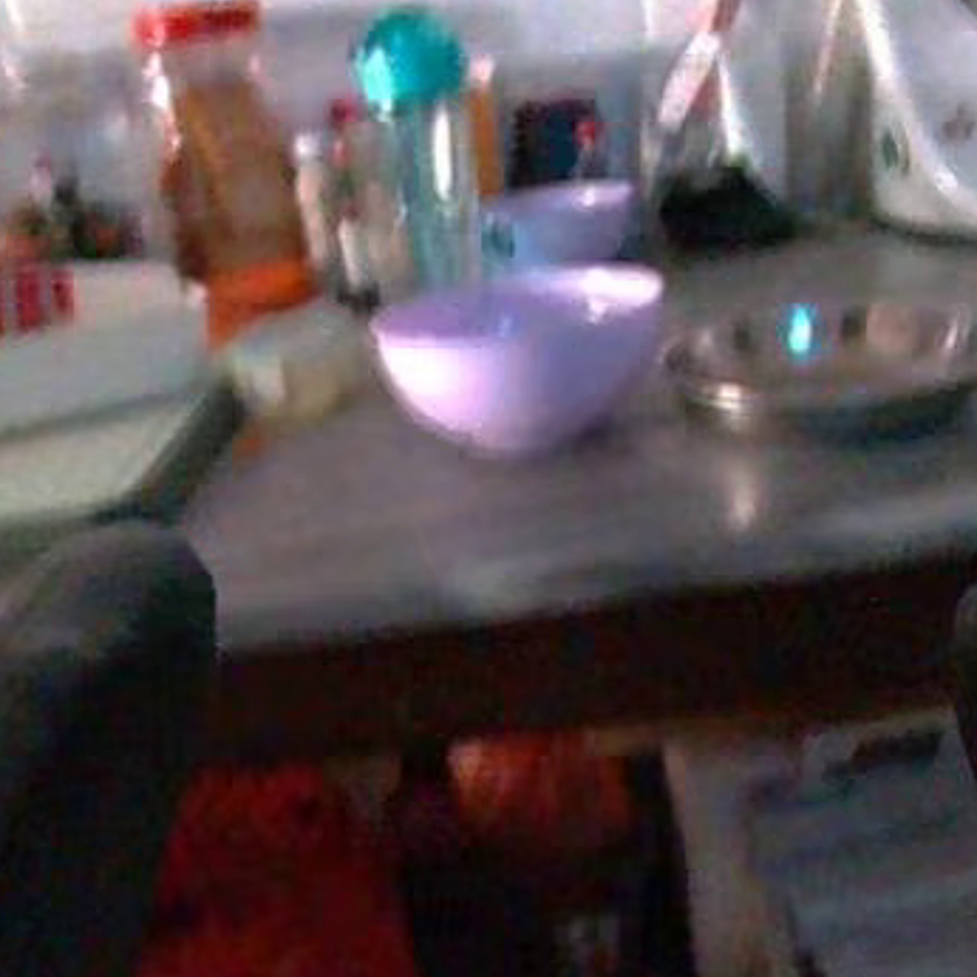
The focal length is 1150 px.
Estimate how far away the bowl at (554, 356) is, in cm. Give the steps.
Real size ≈ 11.8 cm
Edges: (394, 391), (657, 334)
Size in pixels = √((657 - 394)² + (391 - 334)²) = 269 px
Depth = focal length · real size / size in pixels = 1150 · 11.8 / 269 = 50.4 cm
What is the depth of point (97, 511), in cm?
46.8
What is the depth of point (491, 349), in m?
0.47
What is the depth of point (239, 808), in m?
0.73
